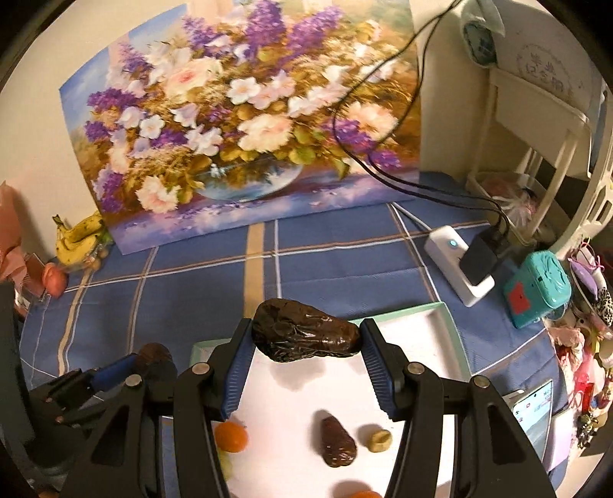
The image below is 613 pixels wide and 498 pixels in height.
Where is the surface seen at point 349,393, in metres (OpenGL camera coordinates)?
(0.045, -0.133, -0.212)

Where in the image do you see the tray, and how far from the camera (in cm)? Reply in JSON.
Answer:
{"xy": [433, 347], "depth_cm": 22.5}

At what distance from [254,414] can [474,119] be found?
604 millimetres

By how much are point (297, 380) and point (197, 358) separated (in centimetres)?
11.4

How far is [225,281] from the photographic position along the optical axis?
31.0cm

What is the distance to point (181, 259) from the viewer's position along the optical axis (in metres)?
0.35

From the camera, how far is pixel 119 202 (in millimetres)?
309

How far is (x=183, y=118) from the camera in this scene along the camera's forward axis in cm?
24.9

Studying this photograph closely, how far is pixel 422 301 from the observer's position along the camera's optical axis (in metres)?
0.27

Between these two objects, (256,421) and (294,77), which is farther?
(294,77)

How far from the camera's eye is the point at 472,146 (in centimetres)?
36.2

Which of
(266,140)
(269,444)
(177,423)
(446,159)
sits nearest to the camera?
(177,423)

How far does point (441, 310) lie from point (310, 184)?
0.824 feet

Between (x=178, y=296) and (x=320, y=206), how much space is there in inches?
10.13

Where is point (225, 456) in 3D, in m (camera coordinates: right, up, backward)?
(-0.085, -0.207, -0.178)

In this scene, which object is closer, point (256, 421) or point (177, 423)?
point (177, 423)

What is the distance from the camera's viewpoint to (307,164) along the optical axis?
320 millimetres

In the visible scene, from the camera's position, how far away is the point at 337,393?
21.3cm
